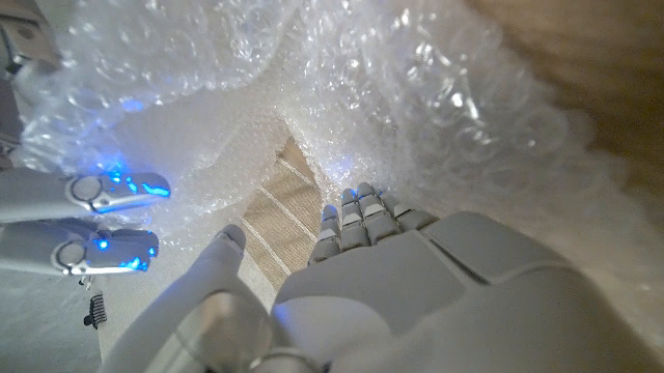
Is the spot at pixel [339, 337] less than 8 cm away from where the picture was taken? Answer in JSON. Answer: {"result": true}
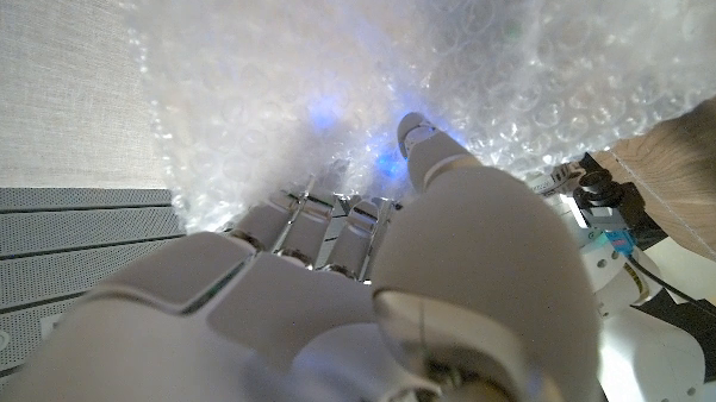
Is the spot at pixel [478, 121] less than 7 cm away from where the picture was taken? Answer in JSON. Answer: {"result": false}
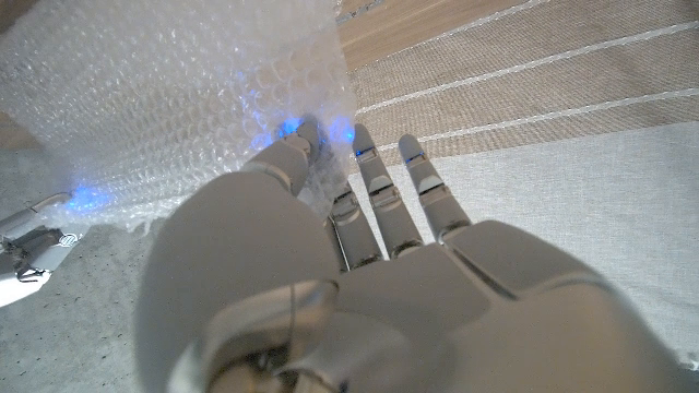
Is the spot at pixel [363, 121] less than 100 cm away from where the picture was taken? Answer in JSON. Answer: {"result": true}
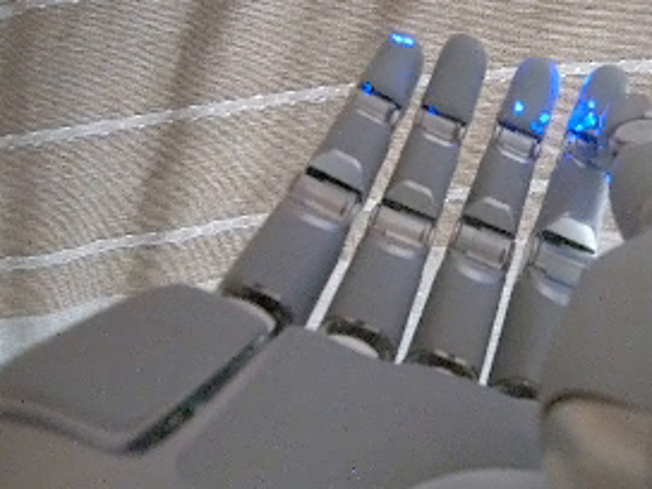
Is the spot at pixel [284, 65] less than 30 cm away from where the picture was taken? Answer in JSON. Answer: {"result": false}
